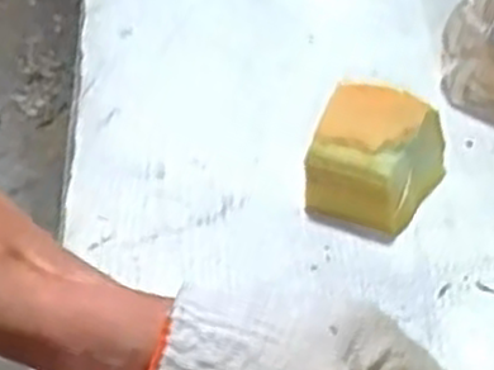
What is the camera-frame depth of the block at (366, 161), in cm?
53.7
